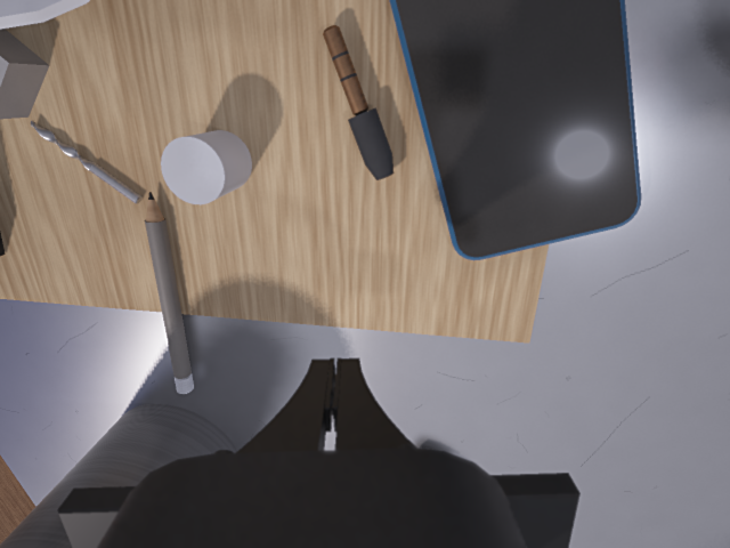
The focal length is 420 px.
The range from the camera to the plug at (364, 119) is 151 mm.
Depth-wise, of the pen at (168, 296) and the phone at (524, 118), the nearer is the phone.
The z-distance from the camera to the cap at (205, 166) is 152 mm.
The distance from the camera to point (106, 96) is 173 mm.
From where the picture was taken, point (145, 369) is about 232 mm away.
